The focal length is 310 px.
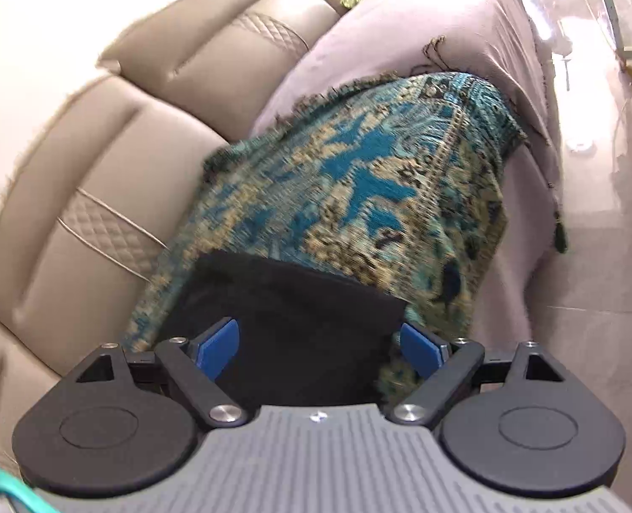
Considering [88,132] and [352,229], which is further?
[88,132]

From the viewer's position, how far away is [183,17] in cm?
62.9

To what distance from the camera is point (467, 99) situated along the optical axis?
0.235 m

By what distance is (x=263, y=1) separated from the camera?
73.8 centimetres

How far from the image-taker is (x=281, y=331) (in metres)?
0.196

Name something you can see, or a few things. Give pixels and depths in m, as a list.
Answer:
- teal paisley throw [378, 180]: 0.229 m
- black pants [293, 316]: 0.196 m
- mauve cover [429, 41]: 0.322 m

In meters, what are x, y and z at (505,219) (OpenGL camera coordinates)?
(0.152, 0.028, -0.218)

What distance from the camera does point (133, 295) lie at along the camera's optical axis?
538 mm

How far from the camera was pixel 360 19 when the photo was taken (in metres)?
0.553

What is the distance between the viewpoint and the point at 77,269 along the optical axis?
0.486m

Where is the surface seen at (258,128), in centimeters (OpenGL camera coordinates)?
(-12.9, 28.3, -65.0)

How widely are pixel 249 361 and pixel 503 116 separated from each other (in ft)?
1.024

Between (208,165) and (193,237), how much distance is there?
0.756ft

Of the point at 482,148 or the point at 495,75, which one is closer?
the point at 482,148

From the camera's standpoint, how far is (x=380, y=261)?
19.2cm

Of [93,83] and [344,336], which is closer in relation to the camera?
[344,336]

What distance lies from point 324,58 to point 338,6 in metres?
0.567

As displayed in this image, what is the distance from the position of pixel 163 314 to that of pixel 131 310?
0.289m
